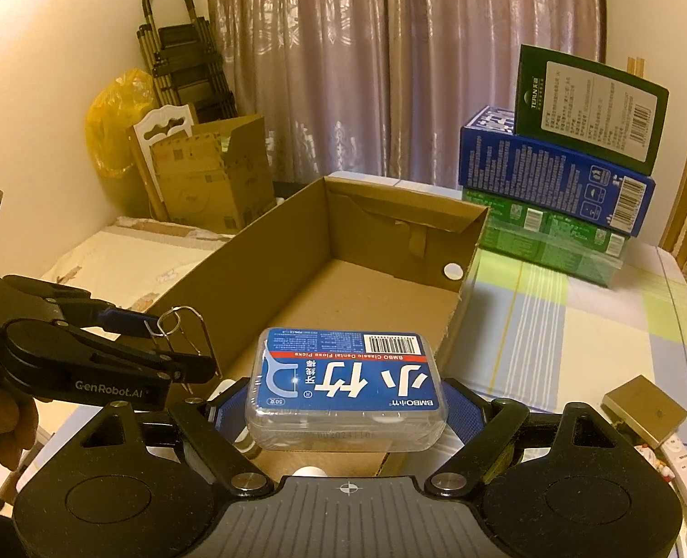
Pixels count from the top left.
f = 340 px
So is pixel column 515, row 144 further from the camera than 250mm, would you say?
Yes.
So is pixel column 431, row 136 further from the camera than 2000mm, would you say?
No.
So is pixel column 247, row 133 further from the camera than 500mm, would you say?
Yes.
So is pixel column 278, row 135 further from the camera than 3500mm, would you say?
No.
